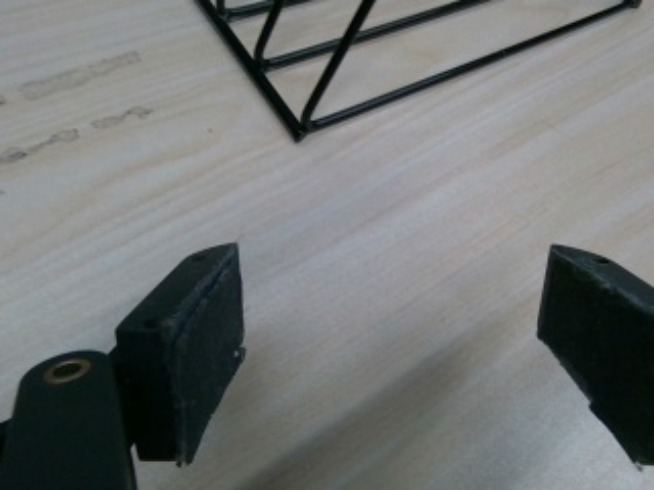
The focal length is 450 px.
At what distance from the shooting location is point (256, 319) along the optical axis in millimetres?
125

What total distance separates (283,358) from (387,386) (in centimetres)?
2.9

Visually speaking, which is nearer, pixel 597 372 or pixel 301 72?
pixel 597 372

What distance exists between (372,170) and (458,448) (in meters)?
0.089

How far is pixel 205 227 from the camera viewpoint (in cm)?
13.7

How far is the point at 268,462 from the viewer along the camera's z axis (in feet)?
0.357

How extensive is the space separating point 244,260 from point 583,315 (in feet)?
0.295

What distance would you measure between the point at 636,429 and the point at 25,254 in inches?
5.93

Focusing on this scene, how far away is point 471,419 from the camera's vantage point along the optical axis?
0.382 feet

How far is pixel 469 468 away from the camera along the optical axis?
0.363ft

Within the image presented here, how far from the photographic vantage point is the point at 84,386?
0.061 meters

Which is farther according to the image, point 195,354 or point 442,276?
point 442,276

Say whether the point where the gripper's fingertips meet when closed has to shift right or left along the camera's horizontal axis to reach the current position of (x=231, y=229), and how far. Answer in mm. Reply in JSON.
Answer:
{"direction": "left", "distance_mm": 45}

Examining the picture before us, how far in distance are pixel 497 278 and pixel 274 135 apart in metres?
0.088

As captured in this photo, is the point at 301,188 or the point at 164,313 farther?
the point at 301,188

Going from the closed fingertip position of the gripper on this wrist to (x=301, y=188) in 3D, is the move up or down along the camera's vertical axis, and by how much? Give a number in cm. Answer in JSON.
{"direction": "up", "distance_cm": 2.6}

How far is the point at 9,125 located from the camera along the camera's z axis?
0.148m

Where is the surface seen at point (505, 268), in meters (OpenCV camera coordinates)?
(0.057, 0.007, 0.138)

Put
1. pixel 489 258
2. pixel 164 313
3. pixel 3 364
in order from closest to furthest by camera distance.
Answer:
pixel 164 313 → pixel 3 364 → pixel 489 258

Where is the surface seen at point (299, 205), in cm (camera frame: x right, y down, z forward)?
(-0.9, -1.3, 14.3)

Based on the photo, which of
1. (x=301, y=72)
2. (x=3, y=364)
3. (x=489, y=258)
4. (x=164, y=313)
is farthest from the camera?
(x=301, y=72)

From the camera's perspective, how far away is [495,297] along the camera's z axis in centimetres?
13.3

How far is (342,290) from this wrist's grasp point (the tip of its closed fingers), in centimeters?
2.2

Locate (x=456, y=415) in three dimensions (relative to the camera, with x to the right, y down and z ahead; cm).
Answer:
(3.5, 4.6, 11.7)

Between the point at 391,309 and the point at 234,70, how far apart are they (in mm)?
106

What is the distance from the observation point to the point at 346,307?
128 mm

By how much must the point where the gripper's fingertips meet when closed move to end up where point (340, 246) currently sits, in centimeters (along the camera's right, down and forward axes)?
(-1.2, -0.7, 2.5)
